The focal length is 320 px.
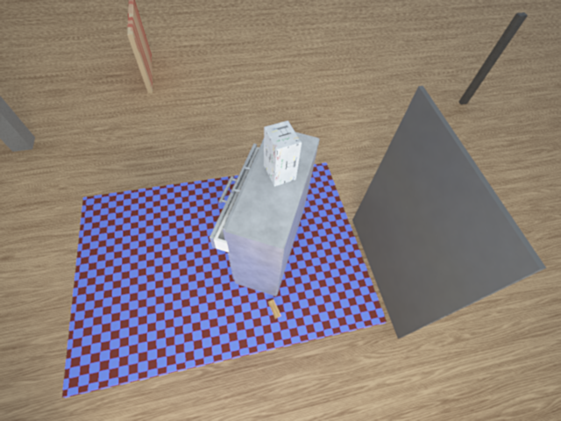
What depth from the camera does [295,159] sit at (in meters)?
0.89

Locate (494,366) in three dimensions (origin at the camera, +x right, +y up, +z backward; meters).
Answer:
(1.198, -0.870, -1.798)

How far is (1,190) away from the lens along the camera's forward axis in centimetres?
221.3

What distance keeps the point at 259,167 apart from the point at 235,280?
0.46m

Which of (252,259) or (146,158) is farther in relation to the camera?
(146,158)

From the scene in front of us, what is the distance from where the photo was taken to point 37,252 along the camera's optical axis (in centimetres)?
199.9

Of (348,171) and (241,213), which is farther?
(348,171)

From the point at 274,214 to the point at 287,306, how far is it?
0.46m

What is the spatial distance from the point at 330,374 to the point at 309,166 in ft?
4.14

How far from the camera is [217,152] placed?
2.50m

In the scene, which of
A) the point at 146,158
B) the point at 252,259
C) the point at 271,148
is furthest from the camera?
the point at 146,158

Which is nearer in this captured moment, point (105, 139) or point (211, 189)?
point (211, 189)

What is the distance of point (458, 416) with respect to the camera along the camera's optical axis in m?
1.66

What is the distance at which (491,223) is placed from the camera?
1.05m

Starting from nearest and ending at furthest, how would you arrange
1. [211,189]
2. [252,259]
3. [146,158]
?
[252,259] → [211,189] → [146,158]

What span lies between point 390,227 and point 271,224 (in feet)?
3.38

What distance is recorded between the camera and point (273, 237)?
2.871 feet

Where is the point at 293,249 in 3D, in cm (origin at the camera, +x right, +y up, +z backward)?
(5.3, -16.2, -133.3)

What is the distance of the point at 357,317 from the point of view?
120.2 cm

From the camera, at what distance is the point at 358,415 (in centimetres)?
164.2

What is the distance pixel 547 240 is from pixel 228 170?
2.31 m

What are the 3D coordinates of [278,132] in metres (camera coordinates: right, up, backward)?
(-0.006, 0.207, -0.857)

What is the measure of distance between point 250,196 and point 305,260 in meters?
0.48
